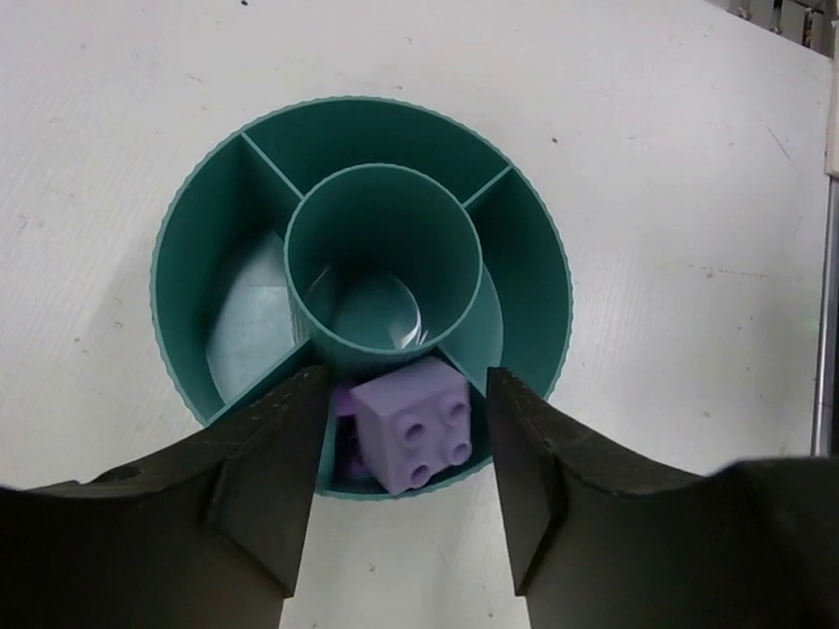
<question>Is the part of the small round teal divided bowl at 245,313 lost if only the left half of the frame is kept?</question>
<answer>No.</answer>
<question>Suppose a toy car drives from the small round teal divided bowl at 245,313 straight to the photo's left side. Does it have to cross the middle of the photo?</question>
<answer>No.</answer>
